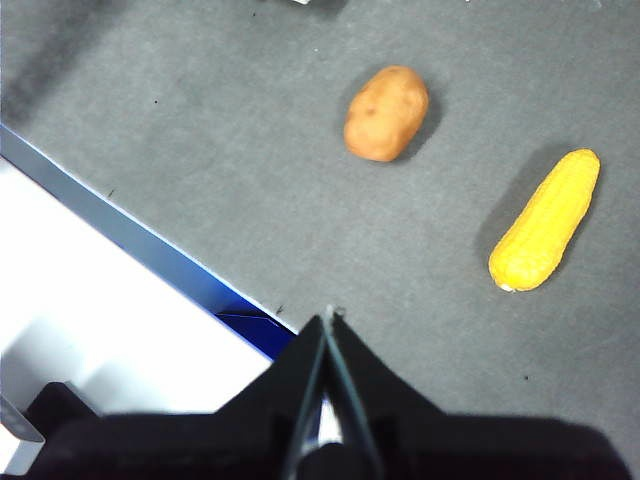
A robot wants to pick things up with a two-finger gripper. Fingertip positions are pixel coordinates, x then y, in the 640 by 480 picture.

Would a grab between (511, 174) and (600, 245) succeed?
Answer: Yes

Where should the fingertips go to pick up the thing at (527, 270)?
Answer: [[510, 203], [581, 244]]

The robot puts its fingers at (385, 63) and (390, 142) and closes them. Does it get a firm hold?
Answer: No

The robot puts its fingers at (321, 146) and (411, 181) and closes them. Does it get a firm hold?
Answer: No

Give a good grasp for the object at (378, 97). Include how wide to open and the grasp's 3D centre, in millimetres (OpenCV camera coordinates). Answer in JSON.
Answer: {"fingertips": [[343, 102], [433, 135]], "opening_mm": 89, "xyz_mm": [54, -108, 408]}

